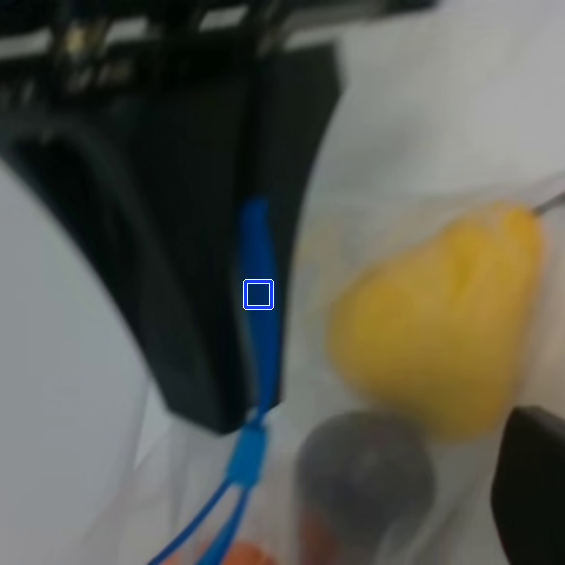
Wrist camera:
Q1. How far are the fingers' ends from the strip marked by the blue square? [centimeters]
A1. 3.5cm

